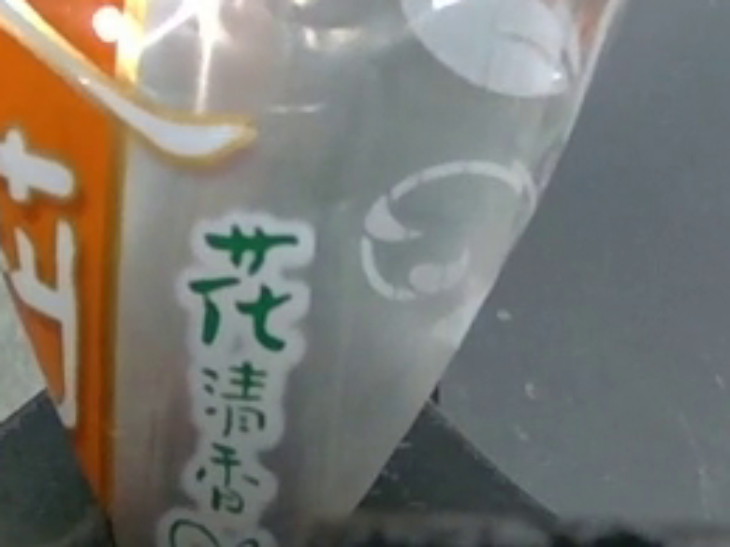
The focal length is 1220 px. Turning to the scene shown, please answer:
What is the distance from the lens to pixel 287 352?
74 mm

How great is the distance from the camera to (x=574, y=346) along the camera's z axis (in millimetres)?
533

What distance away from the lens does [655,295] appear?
0.562 metres

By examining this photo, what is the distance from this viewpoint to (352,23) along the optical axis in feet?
0.211

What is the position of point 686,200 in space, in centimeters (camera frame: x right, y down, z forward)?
(15.5, -3.6, 59.2)

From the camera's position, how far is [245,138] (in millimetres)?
66

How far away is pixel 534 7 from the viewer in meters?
0.068

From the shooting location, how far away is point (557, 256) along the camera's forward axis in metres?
0.548

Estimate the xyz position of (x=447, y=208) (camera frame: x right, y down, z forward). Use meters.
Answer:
(0.005, -0.004, 0.073)

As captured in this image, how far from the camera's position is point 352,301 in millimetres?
73

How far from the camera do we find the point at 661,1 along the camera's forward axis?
2.108 feet

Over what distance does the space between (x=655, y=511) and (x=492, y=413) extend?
79 mm

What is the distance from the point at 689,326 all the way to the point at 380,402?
1.657 feet

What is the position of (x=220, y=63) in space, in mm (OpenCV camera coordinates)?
(-8, -11, 64)
